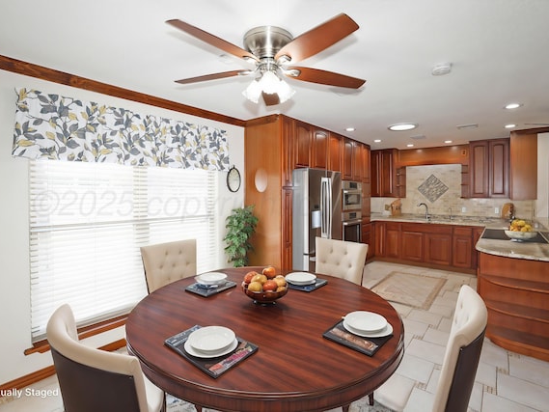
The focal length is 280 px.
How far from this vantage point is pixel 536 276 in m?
2.58

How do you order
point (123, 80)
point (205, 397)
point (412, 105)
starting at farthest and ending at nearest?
point (412, 105) → point (123, 80) → point (205, 397)

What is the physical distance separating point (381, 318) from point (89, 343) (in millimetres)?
2536

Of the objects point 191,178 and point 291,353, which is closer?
point 291,353

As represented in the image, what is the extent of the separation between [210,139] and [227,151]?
274mm

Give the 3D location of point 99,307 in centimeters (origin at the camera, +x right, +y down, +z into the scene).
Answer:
(-163, 95, 266)

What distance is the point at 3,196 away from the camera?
2103 mm

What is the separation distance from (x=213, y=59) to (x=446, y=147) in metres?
5.34

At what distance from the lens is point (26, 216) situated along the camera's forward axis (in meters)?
2.21

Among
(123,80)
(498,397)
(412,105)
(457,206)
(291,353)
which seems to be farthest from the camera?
(457,206)

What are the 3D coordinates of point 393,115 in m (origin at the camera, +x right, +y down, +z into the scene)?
(1.51, -1.15, 3.53)

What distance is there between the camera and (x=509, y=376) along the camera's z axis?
2219 mm

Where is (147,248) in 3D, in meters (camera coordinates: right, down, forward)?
(-1.03, 0.35, 2.30)

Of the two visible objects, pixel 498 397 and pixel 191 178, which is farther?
pixel 191 178

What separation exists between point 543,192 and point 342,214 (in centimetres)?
301

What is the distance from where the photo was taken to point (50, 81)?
230 centimetres

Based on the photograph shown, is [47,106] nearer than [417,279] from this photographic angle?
Yes

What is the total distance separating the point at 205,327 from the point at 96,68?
2.20m

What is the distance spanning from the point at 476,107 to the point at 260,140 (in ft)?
8.42

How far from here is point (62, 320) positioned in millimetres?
1103

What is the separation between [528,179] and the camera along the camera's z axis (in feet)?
13.8

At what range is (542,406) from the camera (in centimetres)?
189

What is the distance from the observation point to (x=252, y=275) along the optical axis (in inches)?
65.8
